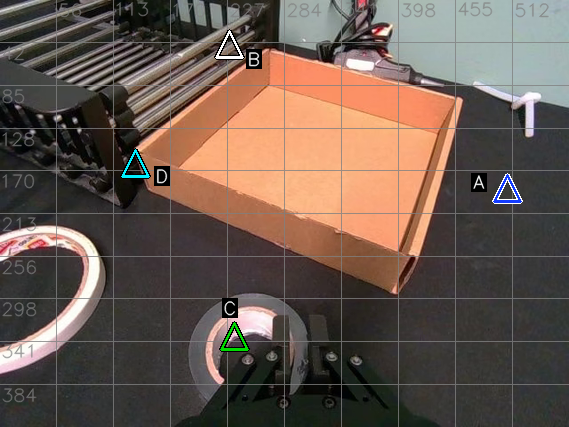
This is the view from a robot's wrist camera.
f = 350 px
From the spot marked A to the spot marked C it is 25.2 centimeters.
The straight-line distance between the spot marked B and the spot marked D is 14.3 centimeters.
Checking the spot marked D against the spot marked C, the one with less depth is the spot marked C.
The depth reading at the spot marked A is 29.1 centimeters.
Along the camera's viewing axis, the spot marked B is 31.5 centimeters out.
